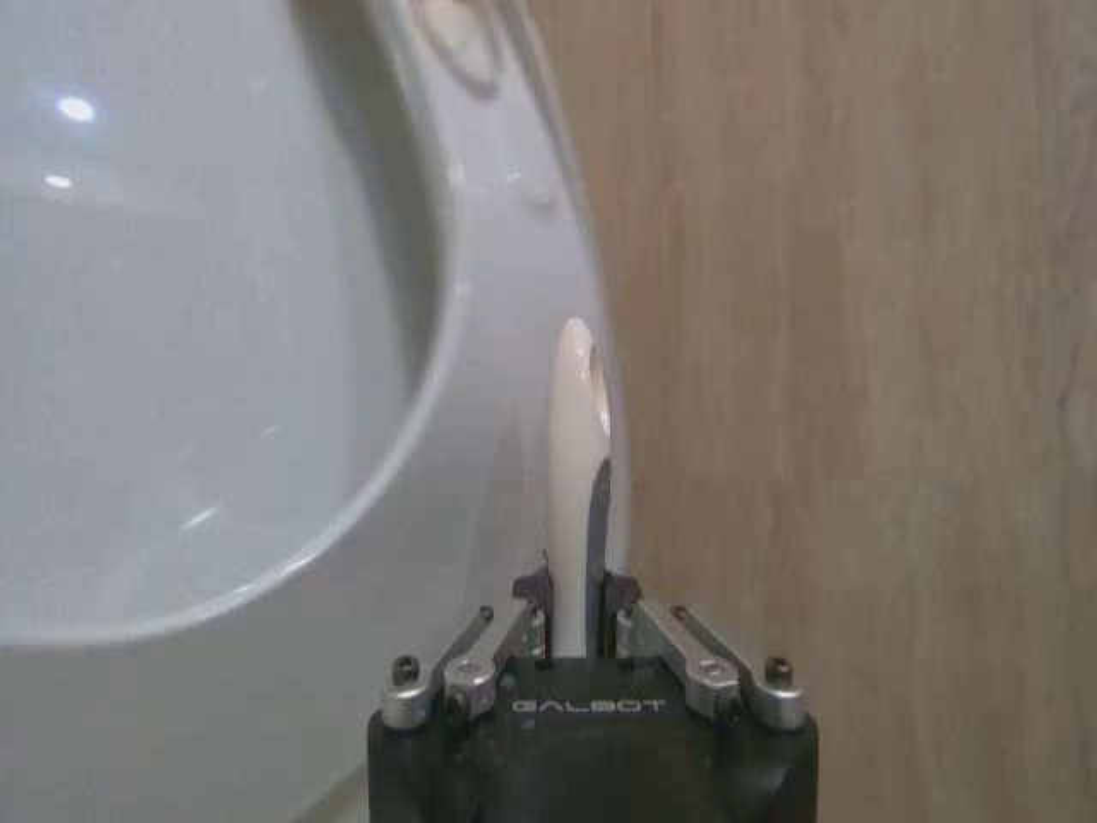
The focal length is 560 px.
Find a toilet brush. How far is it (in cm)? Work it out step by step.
Location: (576, 489)
Edge pixels: (549, 487), (609, 488)
Size in pixels = √((609 − 549)² + (488 − 487)²) = 60 px
Actual size ≈ 2.0 cm
Depth = focal length × actual size / size in pixels = 560 × 2.0 / 60 = 18.7 cm
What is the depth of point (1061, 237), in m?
0.374
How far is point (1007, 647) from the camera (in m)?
0.385
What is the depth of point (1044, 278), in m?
0.379
